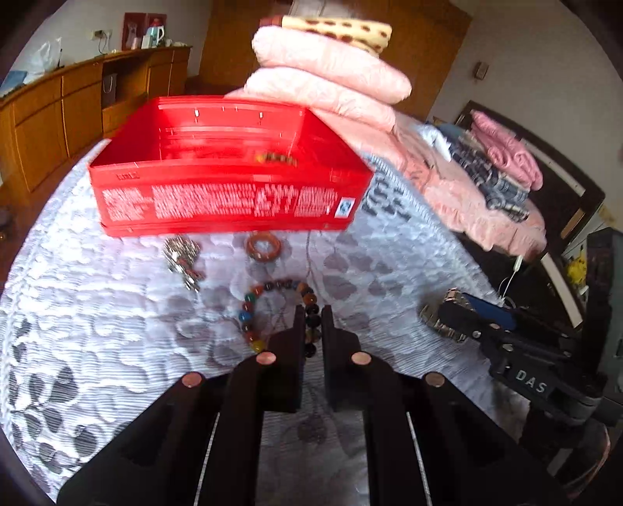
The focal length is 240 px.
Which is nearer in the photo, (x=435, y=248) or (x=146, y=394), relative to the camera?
(x=146, y=394)

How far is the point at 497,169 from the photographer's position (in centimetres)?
78.2

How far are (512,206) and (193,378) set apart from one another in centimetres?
122.2

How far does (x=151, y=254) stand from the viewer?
0.524 feet

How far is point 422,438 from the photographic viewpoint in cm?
4.8

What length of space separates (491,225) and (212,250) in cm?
118.5

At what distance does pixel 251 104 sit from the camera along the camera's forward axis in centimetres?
30.6

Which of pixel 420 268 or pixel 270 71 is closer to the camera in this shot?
pixel 420 268

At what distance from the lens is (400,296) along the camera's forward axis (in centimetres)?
20.7

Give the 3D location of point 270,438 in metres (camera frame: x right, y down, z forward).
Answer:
(-0.024, 0.102, 0.104)

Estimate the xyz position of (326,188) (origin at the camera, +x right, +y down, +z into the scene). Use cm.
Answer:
(1.1, -5.6, 19.6)

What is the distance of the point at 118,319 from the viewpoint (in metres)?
0.12

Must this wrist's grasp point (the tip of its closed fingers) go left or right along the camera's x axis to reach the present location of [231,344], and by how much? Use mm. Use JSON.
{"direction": "left", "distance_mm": 51}

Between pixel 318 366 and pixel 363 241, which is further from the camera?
pixel 363 241

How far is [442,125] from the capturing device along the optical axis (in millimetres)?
1814

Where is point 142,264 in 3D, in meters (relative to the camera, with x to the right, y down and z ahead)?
(-0.132, 0.007, 0.151)

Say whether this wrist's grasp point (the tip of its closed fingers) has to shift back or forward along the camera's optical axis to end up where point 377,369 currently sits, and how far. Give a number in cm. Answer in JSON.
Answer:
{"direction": "back", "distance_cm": 6.4}

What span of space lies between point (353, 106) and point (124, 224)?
0.93 m

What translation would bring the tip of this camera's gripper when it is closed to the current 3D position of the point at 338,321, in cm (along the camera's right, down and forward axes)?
(1.9, 1.4, 4.2)

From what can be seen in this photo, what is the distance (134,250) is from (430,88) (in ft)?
12.73

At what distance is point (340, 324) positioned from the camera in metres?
0.17

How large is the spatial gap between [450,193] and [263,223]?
0.89m

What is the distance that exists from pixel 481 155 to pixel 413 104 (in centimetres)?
264.3

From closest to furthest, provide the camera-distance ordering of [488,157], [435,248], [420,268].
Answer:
[420,268] → [435,248] → [488,157]

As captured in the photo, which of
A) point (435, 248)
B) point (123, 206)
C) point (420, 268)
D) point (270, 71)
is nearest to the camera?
point (123, 206)

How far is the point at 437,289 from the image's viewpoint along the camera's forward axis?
0.748ft

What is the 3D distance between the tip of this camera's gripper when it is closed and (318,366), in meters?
0.04
